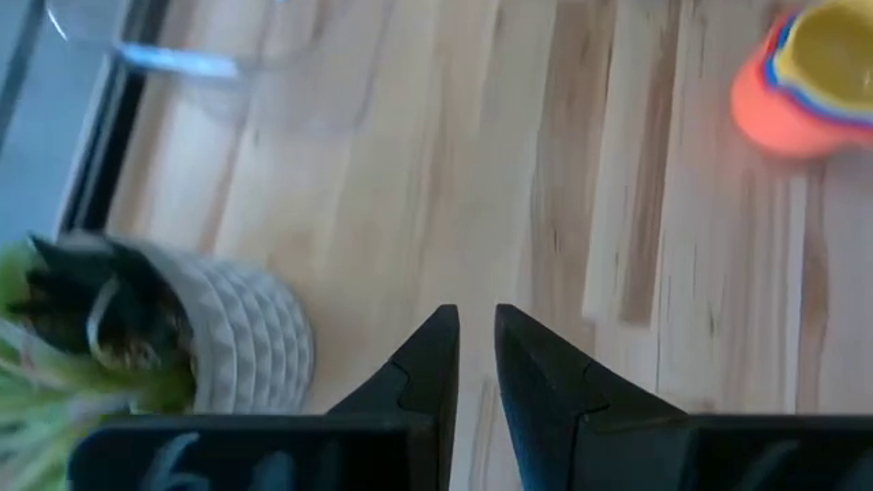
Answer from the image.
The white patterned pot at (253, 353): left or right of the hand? My answer: left.
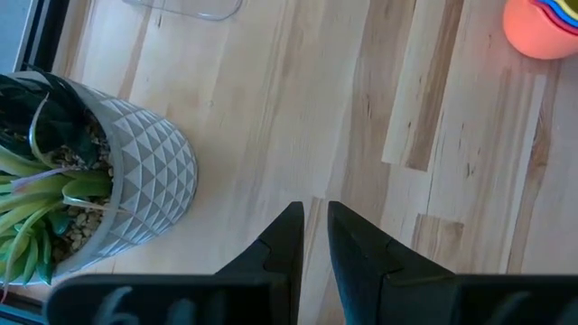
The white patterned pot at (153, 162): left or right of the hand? My answer: left.
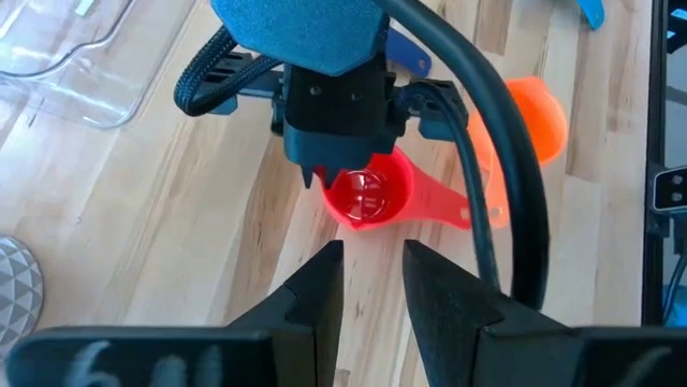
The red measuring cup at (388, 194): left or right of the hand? My answer: right.
